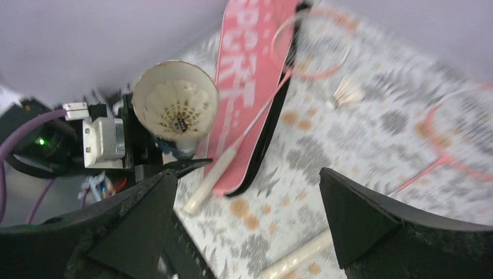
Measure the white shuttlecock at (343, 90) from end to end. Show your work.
True span ~ 6.0 cm
Opposite edges: (334, 93), (358, 87)
Span in pixels = sqrt((358 - 334)**2 + (93 - 87)**2) = 25 px
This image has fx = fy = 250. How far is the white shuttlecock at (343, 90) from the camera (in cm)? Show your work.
Distance = focal length * true span / span in pixels = 250 * 6.0 / 25 = 60.0 cm
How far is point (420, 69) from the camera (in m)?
0.600
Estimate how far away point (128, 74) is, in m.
0.795
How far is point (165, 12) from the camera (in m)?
0.731
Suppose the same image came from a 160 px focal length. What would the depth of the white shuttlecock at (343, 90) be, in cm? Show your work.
Distance = focal length * true span / span in pixels = 160 * 6.0 / 25 = 38.4 cm
